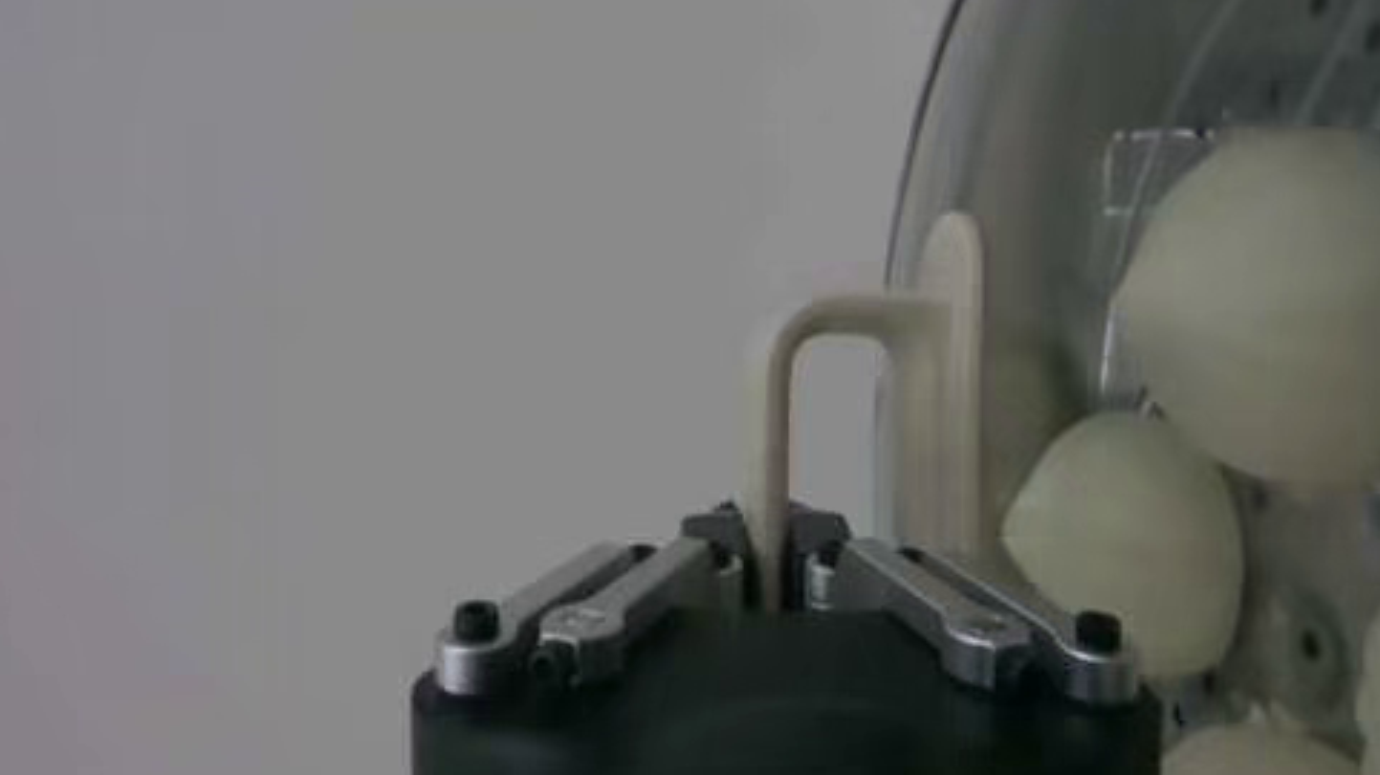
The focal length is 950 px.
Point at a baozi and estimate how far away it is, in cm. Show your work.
Location: (1295, 302)
Edge pixels: (1231, 465), (1379, 145)
Apparent span = sqrt((1379 - 1231)^2 + (465 - 145)^2) = 353 px
Physical span: about 7.2 cm
Distance from the camera = focal length * physical span / apparent span = 950 * 7.2 / 353 = 19.4 cm
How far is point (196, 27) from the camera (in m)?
0.504
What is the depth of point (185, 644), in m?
0.492
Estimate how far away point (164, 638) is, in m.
0.492
